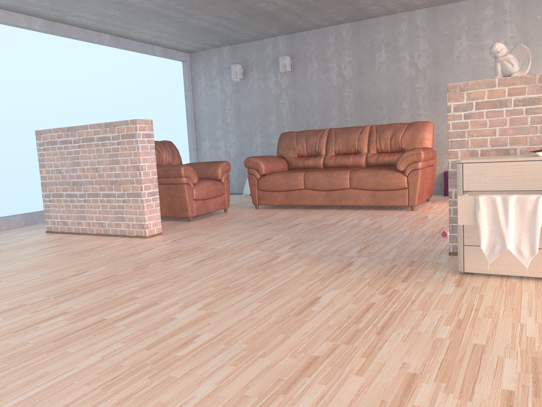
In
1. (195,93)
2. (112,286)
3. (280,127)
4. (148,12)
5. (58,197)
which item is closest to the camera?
(112,286)

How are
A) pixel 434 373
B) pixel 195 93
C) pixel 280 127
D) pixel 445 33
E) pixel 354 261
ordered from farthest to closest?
pixel 195 93 > pixel 280 127 > pixel 445 33 > pixel 354 261 > pixel 434 373

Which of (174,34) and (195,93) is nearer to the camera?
(174,34)

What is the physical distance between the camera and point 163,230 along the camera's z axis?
459 cm

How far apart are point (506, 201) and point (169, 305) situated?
1659mm

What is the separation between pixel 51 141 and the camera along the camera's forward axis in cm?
468

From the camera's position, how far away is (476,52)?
601 cm

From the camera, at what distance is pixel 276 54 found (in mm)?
7379

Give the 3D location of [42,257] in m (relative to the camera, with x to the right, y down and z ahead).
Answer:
(-1.76, 0.42, 3.62)

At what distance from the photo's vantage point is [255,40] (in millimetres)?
7496

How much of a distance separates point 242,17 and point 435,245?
14.0 ft

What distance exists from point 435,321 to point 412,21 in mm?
5470

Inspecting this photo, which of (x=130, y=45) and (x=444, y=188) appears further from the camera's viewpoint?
(x=130, y=45)

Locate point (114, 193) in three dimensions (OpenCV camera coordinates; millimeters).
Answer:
(-1451, -91, 4341)

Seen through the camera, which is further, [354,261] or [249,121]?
[249,121]

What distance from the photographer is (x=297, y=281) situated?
2.58 meters

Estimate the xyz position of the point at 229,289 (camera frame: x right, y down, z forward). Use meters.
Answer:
(-0.22, 0.46, 2.50)

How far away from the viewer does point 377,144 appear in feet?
18.8

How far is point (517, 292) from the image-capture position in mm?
2174

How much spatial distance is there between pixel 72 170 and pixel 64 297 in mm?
2363

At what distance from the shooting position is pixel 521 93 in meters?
2.66

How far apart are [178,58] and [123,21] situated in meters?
1.93

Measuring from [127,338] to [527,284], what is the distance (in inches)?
73.7
